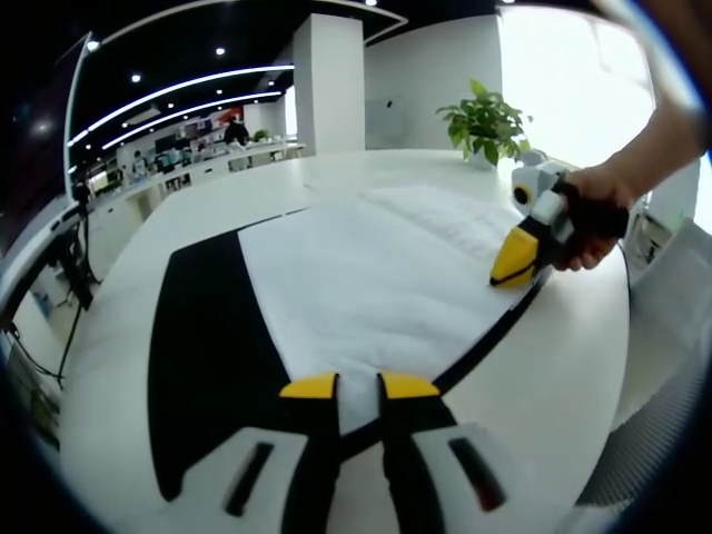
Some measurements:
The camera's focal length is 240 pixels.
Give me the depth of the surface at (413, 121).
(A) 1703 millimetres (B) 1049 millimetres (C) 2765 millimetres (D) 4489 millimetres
C

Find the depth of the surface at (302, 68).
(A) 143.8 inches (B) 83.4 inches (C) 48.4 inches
B

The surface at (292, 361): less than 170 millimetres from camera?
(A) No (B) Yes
B

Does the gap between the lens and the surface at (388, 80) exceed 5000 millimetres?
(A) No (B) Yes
A

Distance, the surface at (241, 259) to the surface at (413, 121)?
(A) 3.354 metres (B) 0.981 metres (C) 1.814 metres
A

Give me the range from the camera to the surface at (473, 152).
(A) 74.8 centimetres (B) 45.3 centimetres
A

